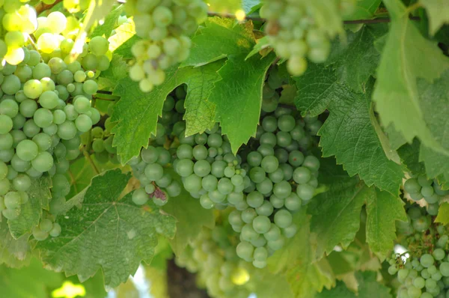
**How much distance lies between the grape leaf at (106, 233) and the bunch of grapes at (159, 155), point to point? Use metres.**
0.086

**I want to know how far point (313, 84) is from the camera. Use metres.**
0.617

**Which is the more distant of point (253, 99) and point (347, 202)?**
point (347, 202)

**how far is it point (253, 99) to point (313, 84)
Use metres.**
0.051

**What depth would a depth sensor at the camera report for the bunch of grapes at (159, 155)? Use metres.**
0.644

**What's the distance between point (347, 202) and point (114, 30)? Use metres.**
0.238

